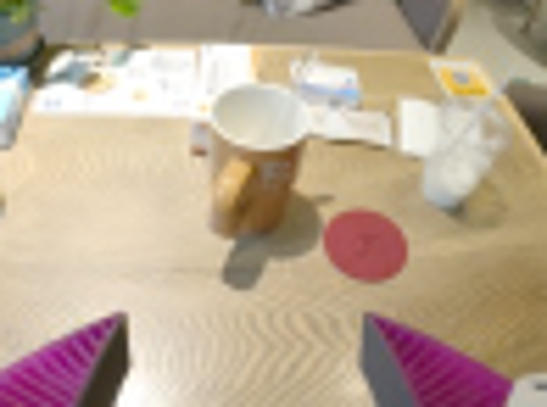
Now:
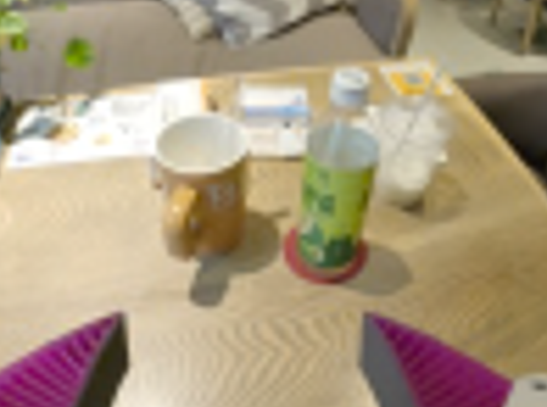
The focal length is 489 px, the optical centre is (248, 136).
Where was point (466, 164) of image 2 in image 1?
[507, 174]
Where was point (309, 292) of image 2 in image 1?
[347, 287]
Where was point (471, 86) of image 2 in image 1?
[513, 94]
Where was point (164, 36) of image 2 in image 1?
out of view
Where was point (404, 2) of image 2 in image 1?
out of view
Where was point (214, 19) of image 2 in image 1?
out of view
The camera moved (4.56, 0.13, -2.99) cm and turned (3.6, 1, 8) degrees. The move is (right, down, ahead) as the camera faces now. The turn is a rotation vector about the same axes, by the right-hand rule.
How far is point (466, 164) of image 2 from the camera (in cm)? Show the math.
In image 1: (507, 174)
Lens distortion: too large to triangulate
Depth ≈ 60.7 cm
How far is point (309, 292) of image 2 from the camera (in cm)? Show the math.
In image 1: (347, 287)
Lens distortion: too large to triangulate
Depth ≈ 46.2 cm
